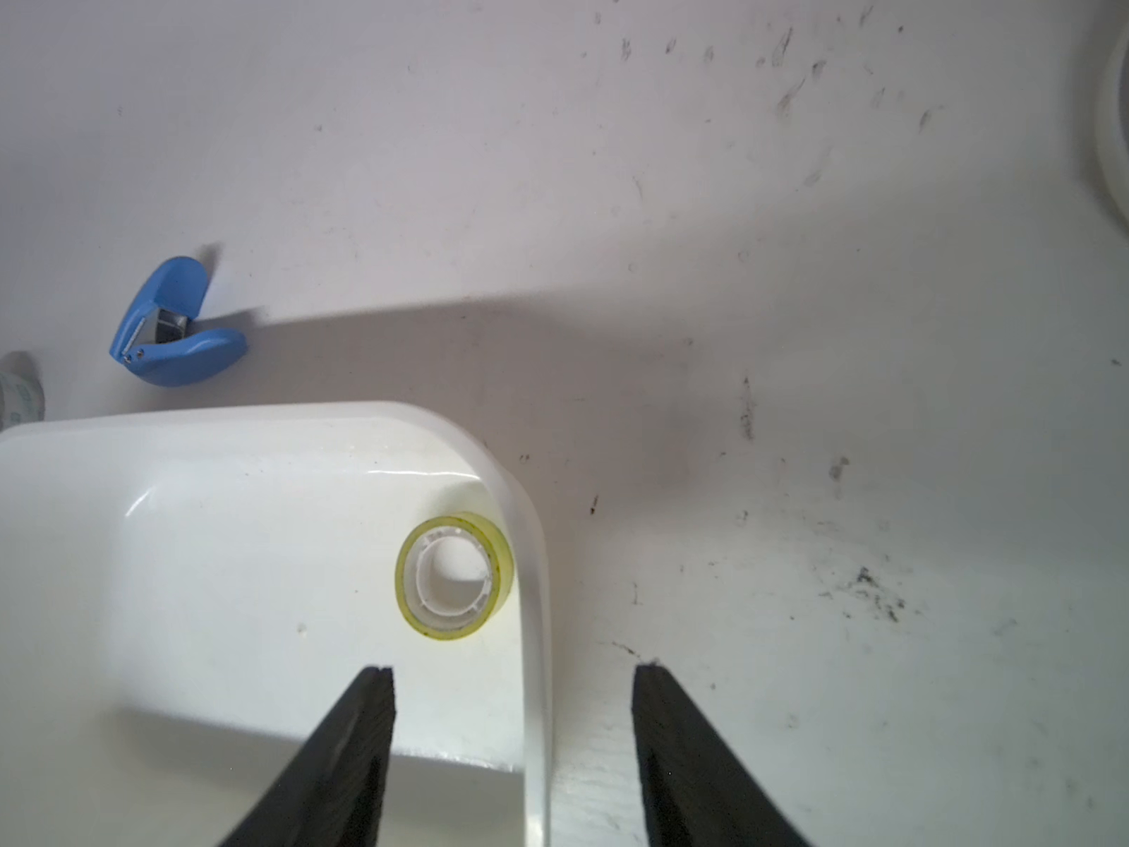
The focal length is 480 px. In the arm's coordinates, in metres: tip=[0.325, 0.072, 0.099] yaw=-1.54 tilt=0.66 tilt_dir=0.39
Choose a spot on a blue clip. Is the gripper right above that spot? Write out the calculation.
Blue clip: pixel (170, 357)
Where the gripper would land: (573, 599)
Gap right in the picture ≈ -0.183 m
Gap up in the picture ≈ 0.095 m
Picture right, in the arm's axes = (cos(yaw), sin(yaw)) = (cos(-1.54), sin(-1.54)) = (0.031, -1.000)
Picture up, in the arm's axes = (-sin(yaw), cos(yaw)) = (1.000, 0.031)
Move = gap right × picture right + gap up × picture up = -0.183 × (0.031, -1.000) + 0.095 × (1.000, 0.031) = (0.089, 0.186) m
New position = tip + move = (0.325, 0.072) + (0.089, 0.186) = (0.414, 0.258) m
Length of the move = √(0.089² + 0.186²) = 0.206 m
Lined up (within 0.02 m)? 0.206 ≥ 0.02, so no
